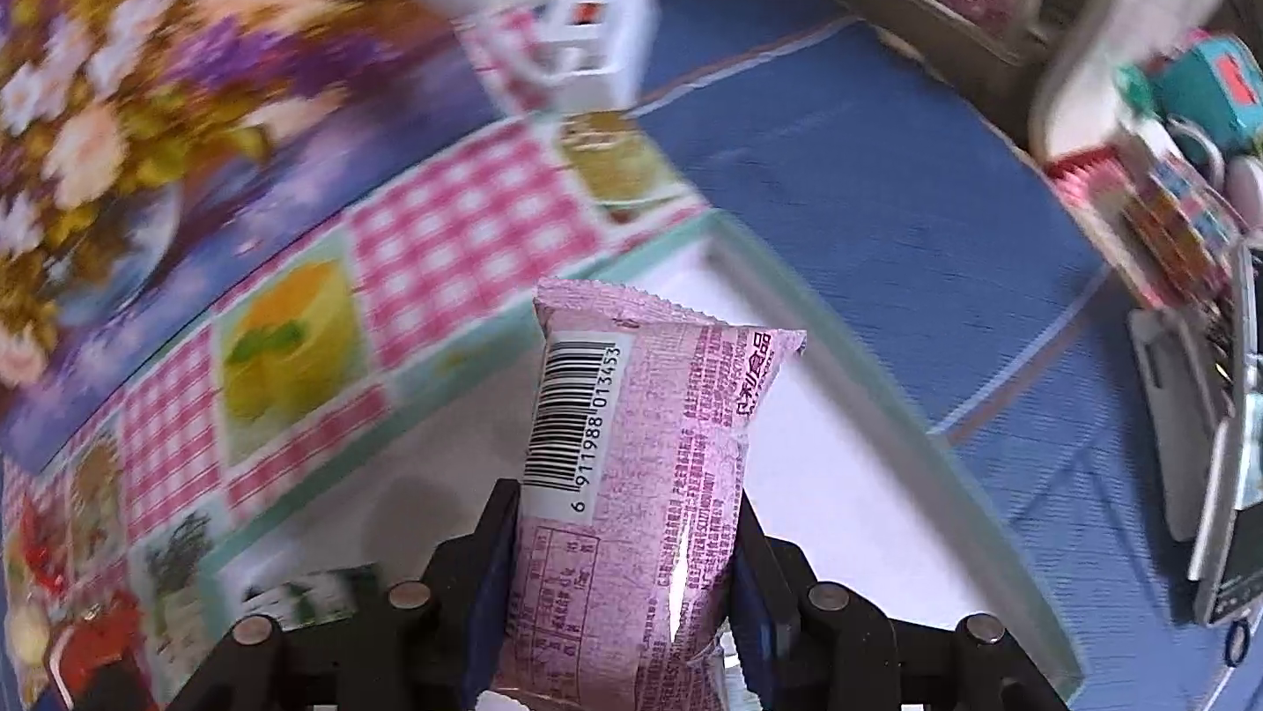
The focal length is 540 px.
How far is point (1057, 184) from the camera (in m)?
0.210
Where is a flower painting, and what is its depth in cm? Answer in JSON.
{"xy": [272, 93], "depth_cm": 23.3}
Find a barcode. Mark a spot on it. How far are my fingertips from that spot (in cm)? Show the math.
Where the fingertips would meet: at (616, 499), depth ≈ 12.9 cm
Barcode: at (580, 380), depth ≈ 10.5 cm
Ahead = object depth - fingertip depth = 10.5 - 12.9 = -2.4 cm
Right of the fingertips ≈ -0.7 cm
Down from the fingertips ≈ -3.1 cm
Total distance = √(ahead² + right² + down²) = √((-2.4)² + (-0.7)² + (-3.1)²) = 4.0 cm
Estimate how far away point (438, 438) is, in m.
0.216
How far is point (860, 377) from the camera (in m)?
0.172
